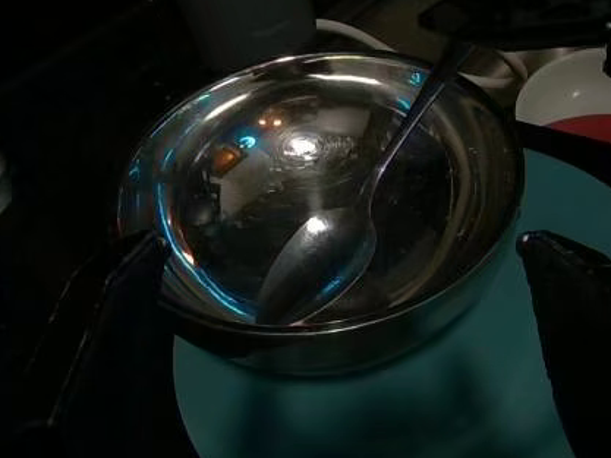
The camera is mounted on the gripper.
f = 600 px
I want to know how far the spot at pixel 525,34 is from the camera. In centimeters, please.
about 21.4 centimeters

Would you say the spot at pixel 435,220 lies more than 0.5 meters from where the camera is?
nope

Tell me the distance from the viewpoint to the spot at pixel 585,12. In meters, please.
about 0.199 meters

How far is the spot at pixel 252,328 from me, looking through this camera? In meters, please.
about 0.197 meters

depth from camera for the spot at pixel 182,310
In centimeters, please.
about 20.4 centimeters

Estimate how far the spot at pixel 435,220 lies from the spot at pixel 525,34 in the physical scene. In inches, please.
about 3.4 inches

